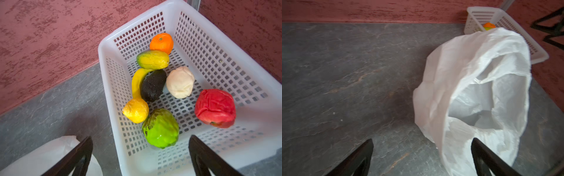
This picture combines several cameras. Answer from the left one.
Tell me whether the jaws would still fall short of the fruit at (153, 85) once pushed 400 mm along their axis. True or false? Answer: False.
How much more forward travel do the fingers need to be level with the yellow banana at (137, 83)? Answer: The approach-axis offset between the TCP and the yellow banana at (137, 83) is 20.1 cm.
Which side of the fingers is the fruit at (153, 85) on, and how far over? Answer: For the fingers to line up with the fruit at (153, 85), the hand should shift 3.8 cm right.
